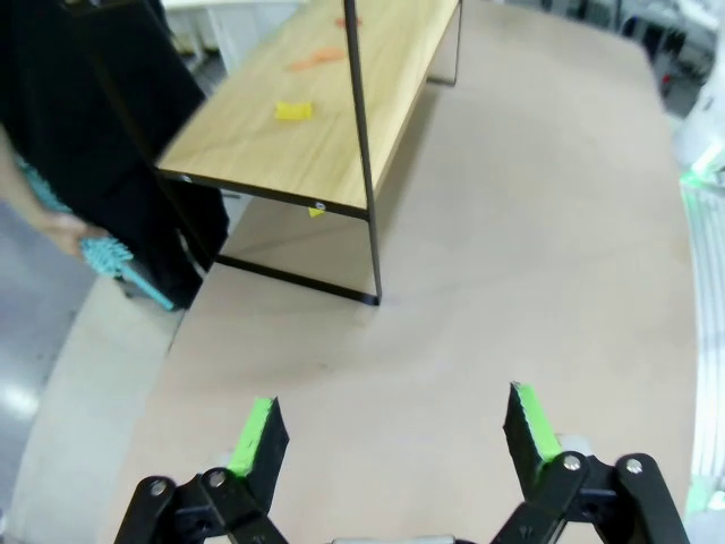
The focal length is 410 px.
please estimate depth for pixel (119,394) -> 50 in
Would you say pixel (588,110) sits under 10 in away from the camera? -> no
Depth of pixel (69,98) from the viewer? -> 17 in
